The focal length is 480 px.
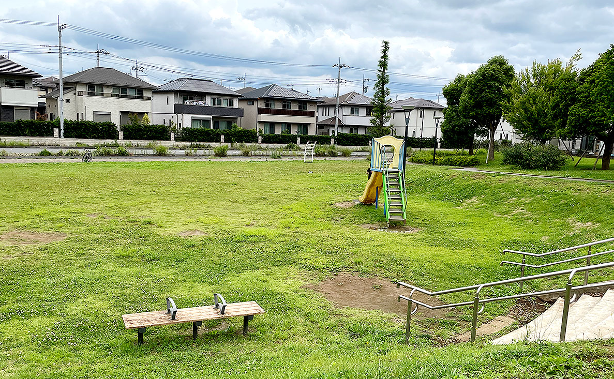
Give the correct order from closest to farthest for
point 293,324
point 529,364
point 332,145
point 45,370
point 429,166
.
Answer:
point 529,364 < point 45,370 < point 293,324 < point 429,166 < point 332,145

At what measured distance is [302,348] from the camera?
704cm

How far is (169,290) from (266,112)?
193 ft

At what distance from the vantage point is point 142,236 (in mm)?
13491

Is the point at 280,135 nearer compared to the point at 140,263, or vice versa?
the point at 140,263

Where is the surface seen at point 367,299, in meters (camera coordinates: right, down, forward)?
(1.18, 2.16, 9.54)

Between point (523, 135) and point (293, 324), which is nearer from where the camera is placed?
point (293, 324)

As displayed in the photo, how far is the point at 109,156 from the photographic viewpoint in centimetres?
3793

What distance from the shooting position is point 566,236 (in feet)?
46.4

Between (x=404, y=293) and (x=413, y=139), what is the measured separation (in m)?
60.0

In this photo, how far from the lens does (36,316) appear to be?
25.7 ft

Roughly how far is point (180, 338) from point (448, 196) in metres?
17.3

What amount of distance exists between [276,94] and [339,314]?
201 ft

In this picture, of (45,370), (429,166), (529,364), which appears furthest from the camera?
(429,166)

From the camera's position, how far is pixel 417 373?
522 centimetres

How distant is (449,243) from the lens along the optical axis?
14.0m

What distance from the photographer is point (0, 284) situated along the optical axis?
365 inches

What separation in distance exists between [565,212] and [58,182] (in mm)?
21784

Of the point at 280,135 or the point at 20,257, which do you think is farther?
the point at 280,135

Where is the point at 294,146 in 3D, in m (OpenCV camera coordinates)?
(-1.42, -4.66, 52.66)

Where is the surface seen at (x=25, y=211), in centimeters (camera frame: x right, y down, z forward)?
(-954, 75, 1608)

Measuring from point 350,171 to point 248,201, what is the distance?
15.0m

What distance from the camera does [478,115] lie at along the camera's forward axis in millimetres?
36915
